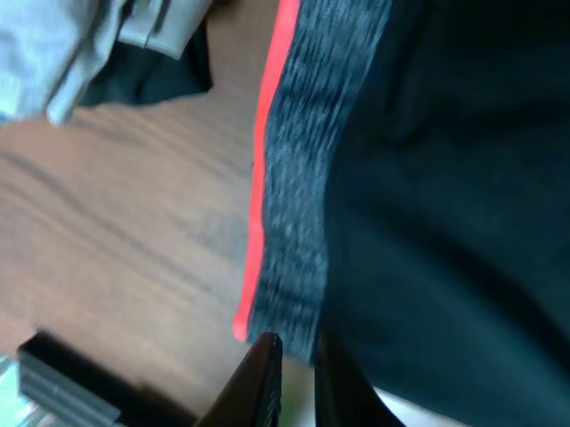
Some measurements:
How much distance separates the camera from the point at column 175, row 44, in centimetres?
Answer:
About 15.1 centimetres
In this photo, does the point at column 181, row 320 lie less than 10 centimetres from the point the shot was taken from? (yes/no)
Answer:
No
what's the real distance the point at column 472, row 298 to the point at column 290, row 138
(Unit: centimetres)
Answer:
About 11.4 centimetres
